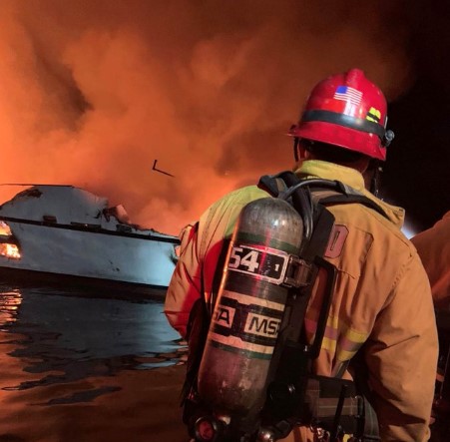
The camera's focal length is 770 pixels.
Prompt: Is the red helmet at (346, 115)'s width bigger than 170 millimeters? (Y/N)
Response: Y

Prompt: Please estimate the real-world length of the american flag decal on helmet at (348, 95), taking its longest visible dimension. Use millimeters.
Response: Probably 70 millimeters.

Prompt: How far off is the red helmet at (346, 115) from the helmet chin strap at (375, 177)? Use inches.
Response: Roughly 10.5 inches.

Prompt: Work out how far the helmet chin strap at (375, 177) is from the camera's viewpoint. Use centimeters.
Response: The helmet chin strap at (375, 177) sits about 225.0 centimeters away.

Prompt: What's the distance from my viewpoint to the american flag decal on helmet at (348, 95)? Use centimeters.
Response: Roughly 208.0 centimeters.

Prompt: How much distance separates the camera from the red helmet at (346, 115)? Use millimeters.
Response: The red helmet at (346, 115) sits about 2067 millimeters away.

